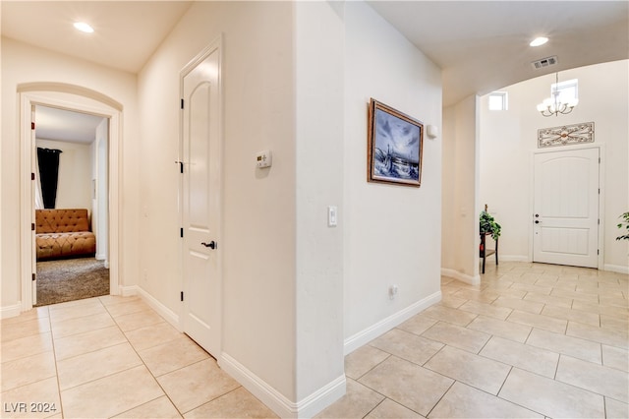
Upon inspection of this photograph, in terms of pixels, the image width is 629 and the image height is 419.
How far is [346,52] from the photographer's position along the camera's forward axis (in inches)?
91.2

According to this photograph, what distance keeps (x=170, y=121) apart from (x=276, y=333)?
2.43 metres

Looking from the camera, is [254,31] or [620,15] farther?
[620,15]

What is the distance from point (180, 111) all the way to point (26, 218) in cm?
225

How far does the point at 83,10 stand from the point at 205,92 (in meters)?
1.50

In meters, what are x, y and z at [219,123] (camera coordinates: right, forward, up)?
(-0.70, 2.13, 0.63)

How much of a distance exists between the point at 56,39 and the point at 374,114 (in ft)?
11.4

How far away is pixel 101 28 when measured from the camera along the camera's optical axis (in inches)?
113

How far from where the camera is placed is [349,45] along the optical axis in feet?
7.68

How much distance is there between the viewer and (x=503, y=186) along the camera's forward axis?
6.41 m

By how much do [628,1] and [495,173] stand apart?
4.44 m

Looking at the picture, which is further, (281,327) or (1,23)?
(1,23)

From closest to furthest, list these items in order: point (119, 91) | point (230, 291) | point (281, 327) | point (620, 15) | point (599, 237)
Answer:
1. point (281, 327)
2. point (230, 291)
3. point (620, 15)
4. point (119, 91)
5. point (599, 237)

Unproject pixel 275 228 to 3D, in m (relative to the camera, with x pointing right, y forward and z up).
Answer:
(-0.22, 1.65, -0.11)

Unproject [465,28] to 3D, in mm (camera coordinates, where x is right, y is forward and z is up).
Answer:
(1441, 2756, 1732)

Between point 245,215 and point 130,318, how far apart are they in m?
2.21

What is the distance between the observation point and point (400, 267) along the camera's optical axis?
2916 millimetres

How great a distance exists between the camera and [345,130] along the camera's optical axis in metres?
2.29

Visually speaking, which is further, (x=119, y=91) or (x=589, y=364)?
(x=119, y=91)

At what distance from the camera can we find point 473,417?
5.26 feet

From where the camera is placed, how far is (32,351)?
233cm

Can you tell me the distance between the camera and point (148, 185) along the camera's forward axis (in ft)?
11.3

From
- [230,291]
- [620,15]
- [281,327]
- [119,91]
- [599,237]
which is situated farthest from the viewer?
[599,237]
